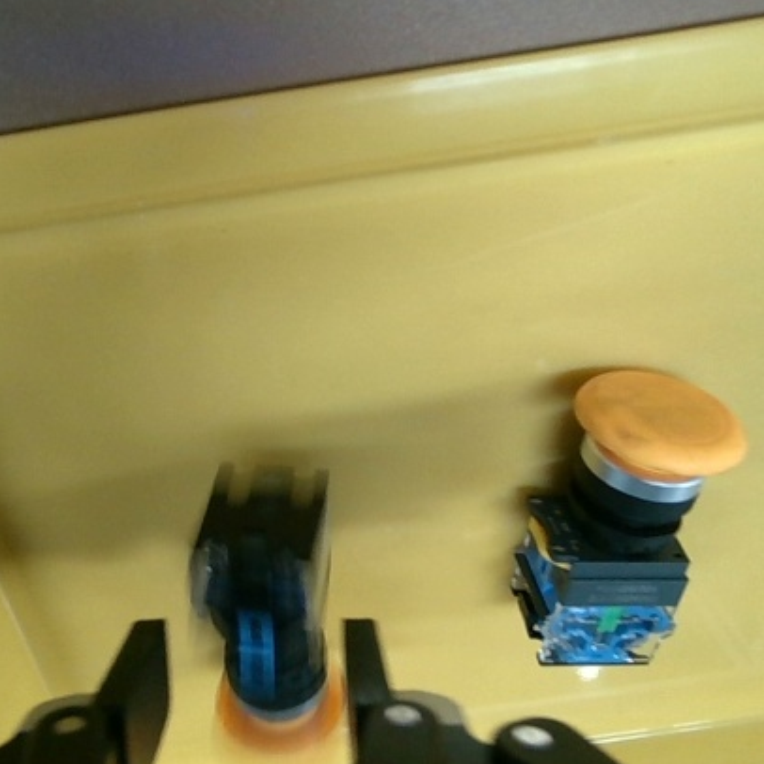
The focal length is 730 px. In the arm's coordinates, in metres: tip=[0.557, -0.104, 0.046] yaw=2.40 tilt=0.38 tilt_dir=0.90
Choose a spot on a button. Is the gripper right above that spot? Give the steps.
Button: at (260, 620)
Going straight down, the gripper lands at: (253, 657)
Error right in the image: about 0.001 m
Error up in the image: about 0.009 m
Image right, in the arm's axes = (cos(yaw), sin(yaw)) = (cos(2.40), sin(2.40)) = (-0.737, 0.675)
Image up, in the arm's axes = (-sin(yaw), cos(yaw)) = (-0.675, -0.737)
Move = error right * image right + error up * image up = 0.001 * (-0.737, 0.675) + 0.009 * (-0.675, -0.737) = (-0.007, -0.006) m
Target = tip + move = (0.557, -0.104) + (-0.007, -0.006) = (0.550, -0.110) m
Length of the move = sqrt((-0.007)^2 + (-0.006)^2) = 0.009 m
Lined up (within 0.02 m)? 0.009 < 0.02, so yes
